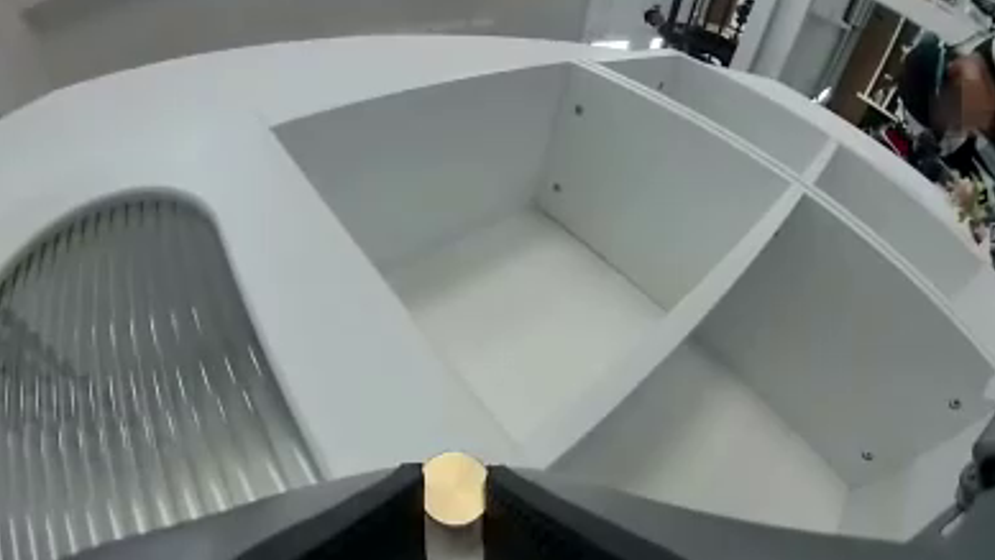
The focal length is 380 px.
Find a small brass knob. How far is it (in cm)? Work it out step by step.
Position in the image: (456, 492)
Edges: (455, 453), (455, 528)
Apparent size = 528 − 453 = 75 px
Actual size ≈ 2.3 cm
Depth = focal length × actual size ÷ apparent size = 380 × 2.3 ÷ 75 = 11.7 cm
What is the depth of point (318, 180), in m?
0.35
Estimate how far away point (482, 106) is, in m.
0.41
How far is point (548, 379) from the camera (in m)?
0.41
